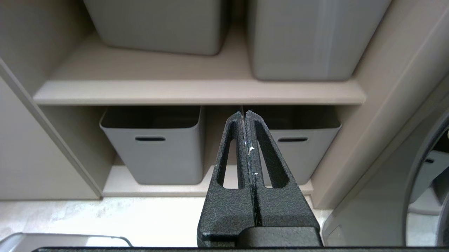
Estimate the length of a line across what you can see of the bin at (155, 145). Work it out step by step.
Actual size ~ 24.5 cm
Opposite edges: (112, 145), (203, 145)
Size in pixels = 203 - 112 = 91 px
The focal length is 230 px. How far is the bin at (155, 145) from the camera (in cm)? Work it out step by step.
Depth = focal length * actual size / size in pixels = 230 * 24.5 / 91 = 61.9 cm
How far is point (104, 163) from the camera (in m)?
0.773
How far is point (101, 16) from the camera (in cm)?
55.2
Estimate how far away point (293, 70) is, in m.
0.501
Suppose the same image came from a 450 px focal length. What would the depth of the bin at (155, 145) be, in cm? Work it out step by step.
Depth = focal length * actual size / size in pixels = 450 * 24.5 / 91 = 121.2 cm
